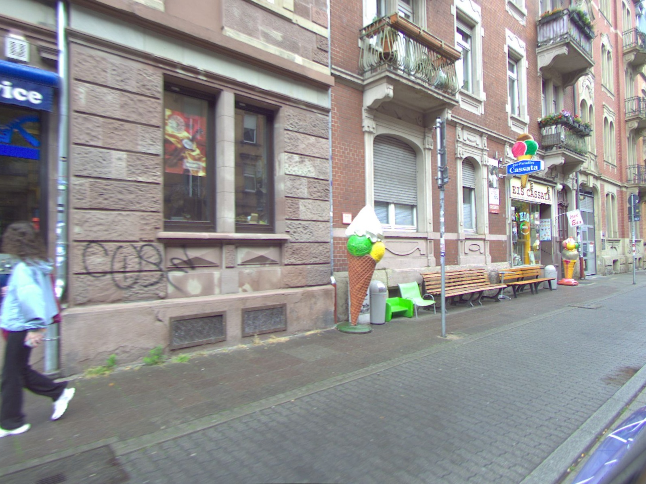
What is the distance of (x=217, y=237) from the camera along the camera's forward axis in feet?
17.9

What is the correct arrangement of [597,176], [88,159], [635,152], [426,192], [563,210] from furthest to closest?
[635,152], [597,176], [563,210], [426,192], [88,159]

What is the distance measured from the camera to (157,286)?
4.88m

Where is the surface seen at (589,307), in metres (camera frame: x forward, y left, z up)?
(9.45, -6.00, -1.42)

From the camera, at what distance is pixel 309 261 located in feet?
21.8

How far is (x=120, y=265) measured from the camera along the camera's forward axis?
15.0ft

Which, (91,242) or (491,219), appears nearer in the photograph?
(91,242)

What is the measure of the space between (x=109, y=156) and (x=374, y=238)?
13.0ft

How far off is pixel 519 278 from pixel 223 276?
393 inches

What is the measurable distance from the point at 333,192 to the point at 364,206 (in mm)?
751

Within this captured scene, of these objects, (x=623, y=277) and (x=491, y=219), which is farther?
(x=623, y=277)

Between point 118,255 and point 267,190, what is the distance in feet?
8.65

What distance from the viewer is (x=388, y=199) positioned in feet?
28.5

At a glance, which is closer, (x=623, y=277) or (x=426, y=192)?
(x=426, y=192)

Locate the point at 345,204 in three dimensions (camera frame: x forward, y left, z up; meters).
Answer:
(7.47, -0.41, 0.67)

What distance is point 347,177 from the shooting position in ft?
24.7

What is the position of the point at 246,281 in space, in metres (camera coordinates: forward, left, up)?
(5.84, 1.12, -0.56)

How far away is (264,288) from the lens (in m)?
6.01

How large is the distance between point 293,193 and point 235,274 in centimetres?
160

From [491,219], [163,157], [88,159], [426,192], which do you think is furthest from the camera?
[491,219]

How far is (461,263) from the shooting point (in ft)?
33.5

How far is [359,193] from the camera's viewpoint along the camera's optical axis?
7.76 metres

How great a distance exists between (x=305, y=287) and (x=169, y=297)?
7.43ft
